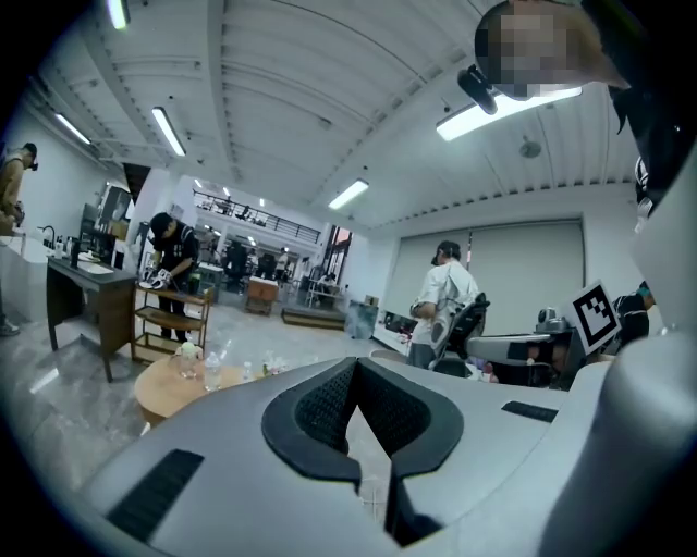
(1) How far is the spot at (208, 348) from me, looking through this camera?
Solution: 5 ft
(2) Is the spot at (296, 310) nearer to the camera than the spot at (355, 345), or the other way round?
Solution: the spot at (355, 345)
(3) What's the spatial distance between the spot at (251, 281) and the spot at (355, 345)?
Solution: 8 ft
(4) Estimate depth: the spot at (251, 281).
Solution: 10 ft
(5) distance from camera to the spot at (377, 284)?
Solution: 13 ft
